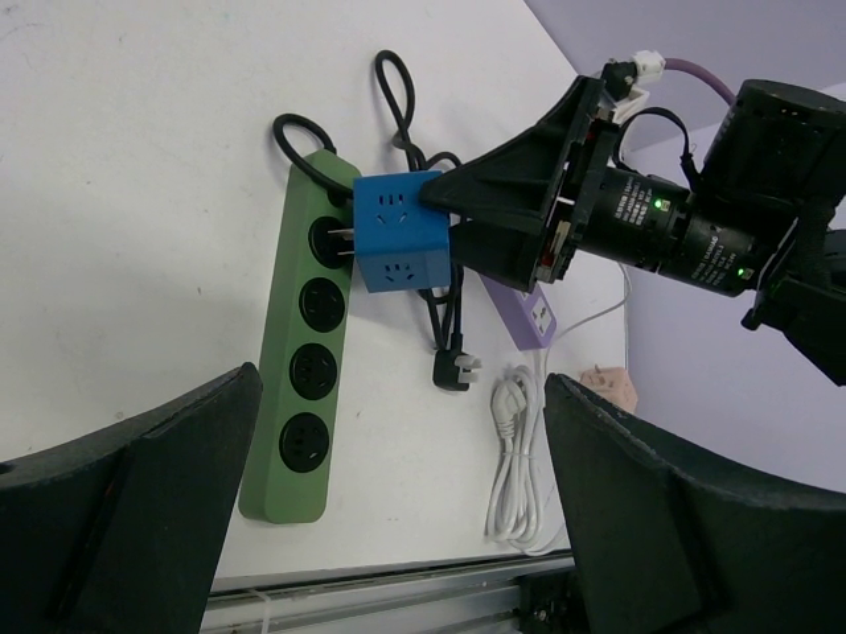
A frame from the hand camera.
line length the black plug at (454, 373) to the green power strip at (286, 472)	19 cm
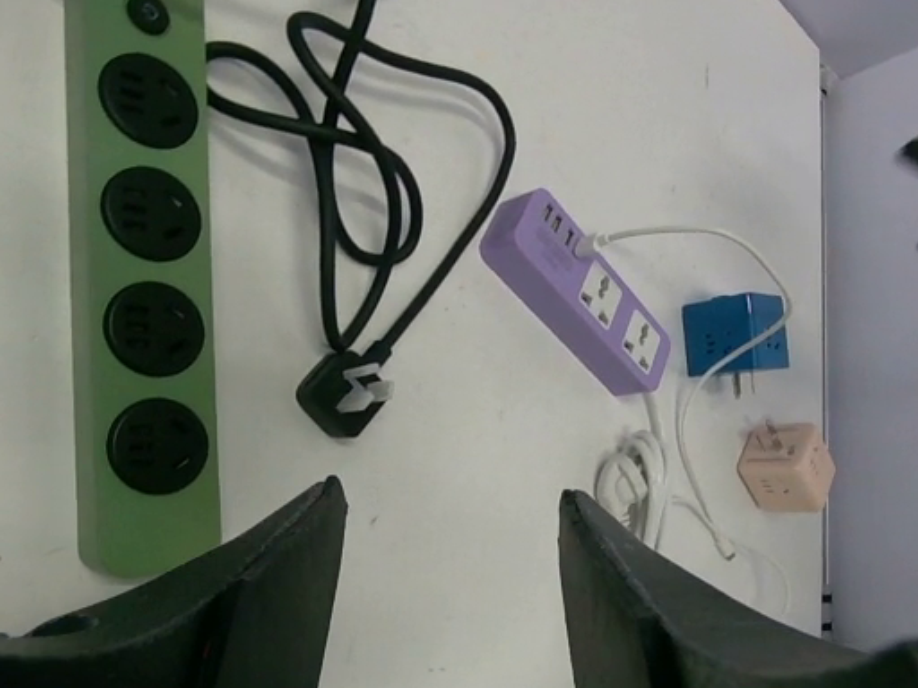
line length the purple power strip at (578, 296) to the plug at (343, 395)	17 cm
